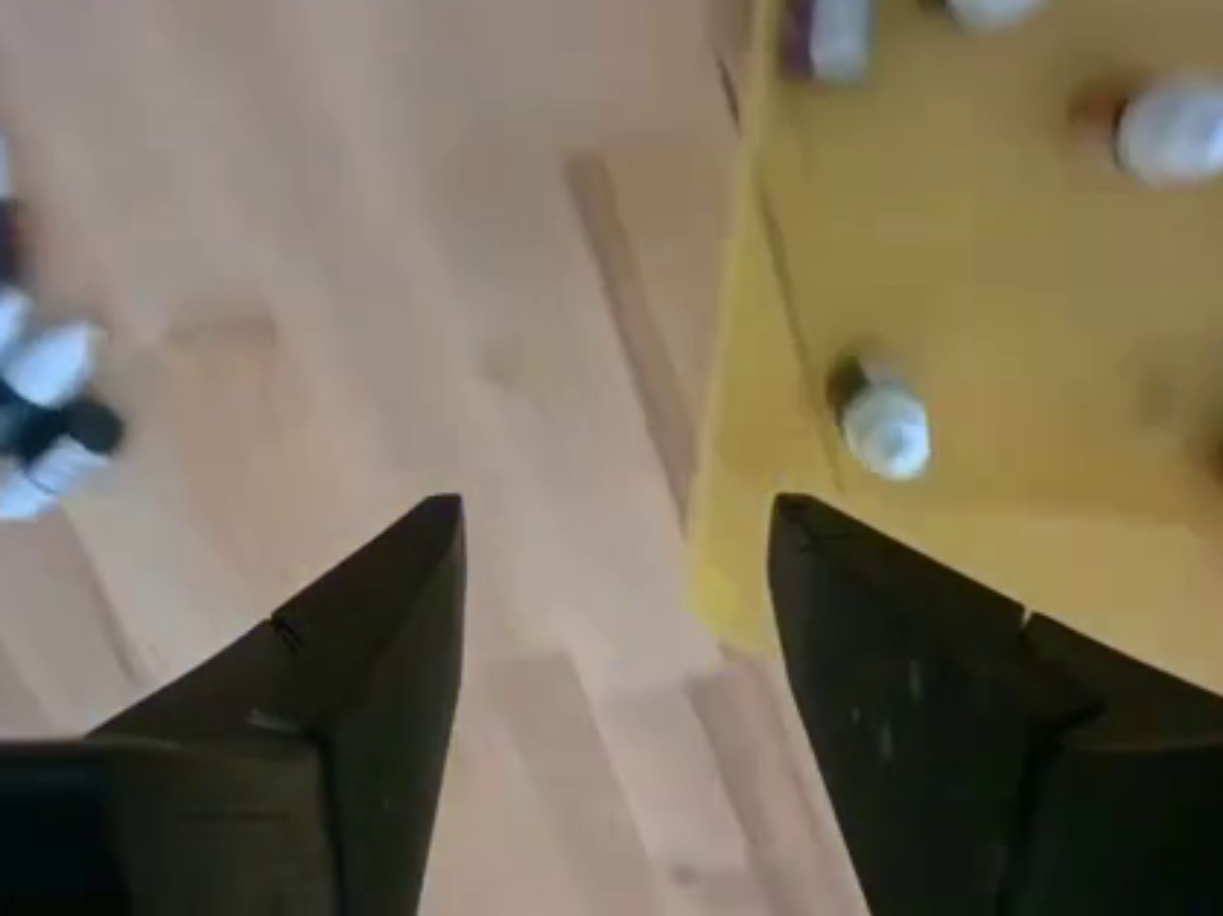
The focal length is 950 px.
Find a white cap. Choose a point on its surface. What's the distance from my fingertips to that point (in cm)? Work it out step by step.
Where the fingertips would meet: at (638, 545), depth: about 10.9 cm
White cap: at (1183, 129), depth: about 18.2 cm
Forward = object depth - fingertip depth = 18.2 - 10.9 = 7.3 cm
Right of the fingertips: about 11.3 cm
Down from the fingertips: about -6.8 cm
Distance = sqrt(forward^2 + right^2 + down^2) = sqrt(7.3^2 + 11.3^2 + (-6.8)^2) = 15.1 cm
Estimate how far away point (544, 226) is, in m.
0.24
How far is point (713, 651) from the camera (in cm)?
27.7
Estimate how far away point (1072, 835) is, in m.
0.06
